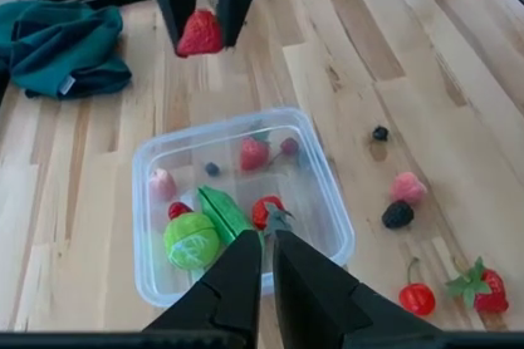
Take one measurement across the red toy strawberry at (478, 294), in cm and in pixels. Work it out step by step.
Physical size ≈ 3.4 cm
Endpoints: (466, 304), (501, 277)
Size in the image = √((501 − 466)² + (304 − 277)²) = 44 px
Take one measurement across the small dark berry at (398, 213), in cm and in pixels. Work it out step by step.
Physical size ≈ 2.8 cm
Endpoints: (386, 226), (408, 204)
Size in the image = √((408 − 386)² + (226 − 204)²) = 31 px
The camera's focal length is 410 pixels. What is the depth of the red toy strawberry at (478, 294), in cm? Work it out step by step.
Depth = focal length × physical size ÷ size in the image = 410 × 3.4 ÷ 44 = 31.7 cm
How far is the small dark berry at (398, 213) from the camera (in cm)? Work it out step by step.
Depth = focal length × physical size ÷ size in the image = 410 × 2.8 ÷ 31 = 37.0 cm
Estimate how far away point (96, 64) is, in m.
0.57
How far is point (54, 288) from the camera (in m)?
0.40
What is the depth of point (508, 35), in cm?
50.9
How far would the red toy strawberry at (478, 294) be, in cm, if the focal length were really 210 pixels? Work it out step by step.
Depth = focal length × physical size ÷ size in the image = 210 × 3.4 ÷ 44 = 16.2 cm
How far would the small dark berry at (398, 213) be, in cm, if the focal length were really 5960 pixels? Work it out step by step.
Depth = focal length × physical size ÷ size in the image = 5960 × 2.8 ÷ 31 = 538.3 cm
